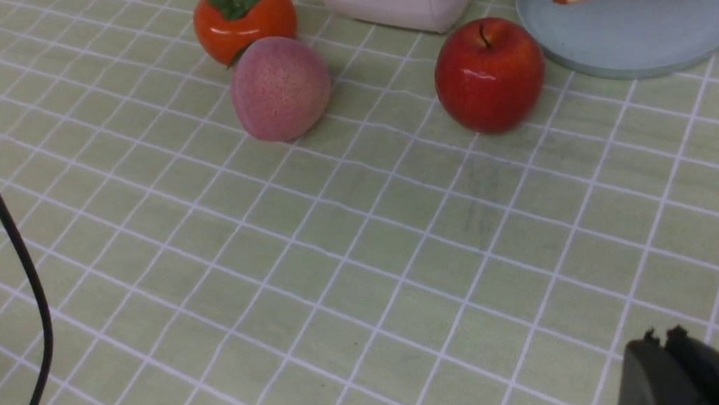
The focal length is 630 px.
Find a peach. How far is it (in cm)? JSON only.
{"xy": [279, 85], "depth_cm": 47.7}
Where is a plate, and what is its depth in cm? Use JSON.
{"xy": [641, 32], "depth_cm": 51.4}
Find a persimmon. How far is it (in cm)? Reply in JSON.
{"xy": [245, 12], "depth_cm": 54.3}
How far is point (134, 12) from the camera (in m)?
0.677
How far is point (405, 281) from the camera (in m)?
0.438
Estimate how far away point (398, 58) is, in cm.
55.9
